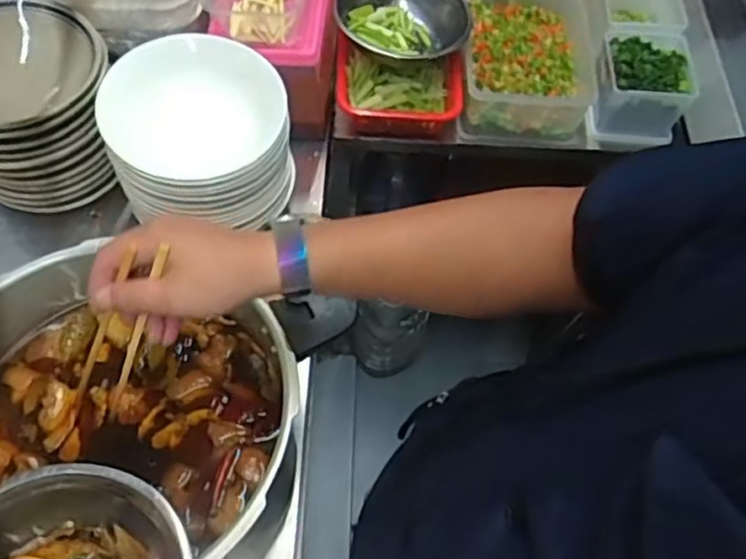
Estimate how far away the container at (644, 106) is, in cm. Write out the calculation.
Endpoints: (640, 33), (640, 144)
Physical size ≈ 15.0 cm
Size in the image = 144 - 33 = 111 px
Focal length ≈ 660 px
Depth = focal length × physical size / size in the image = 660 × 15.0 / 111 = 89.2 cm
